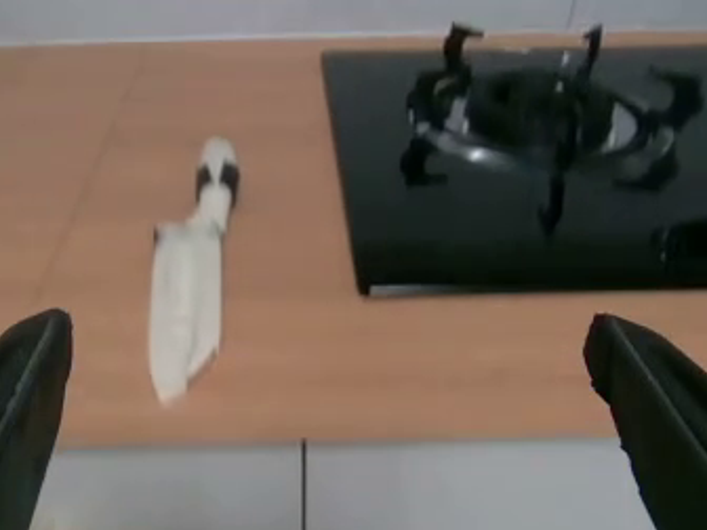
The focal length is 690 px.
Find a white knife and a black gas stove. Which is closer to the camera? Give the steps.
White knife: pixel (186, 297), depth ≈ 38.7 cm
Black gas stove: pixel (623, 160), depth ≈ 51.7 cm
Compare the depths: 38.7 < 51.7
Closer: white knife
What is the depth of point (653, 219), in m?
0.458
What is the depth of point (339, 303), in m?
0.399
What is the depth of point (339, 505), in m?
0.408
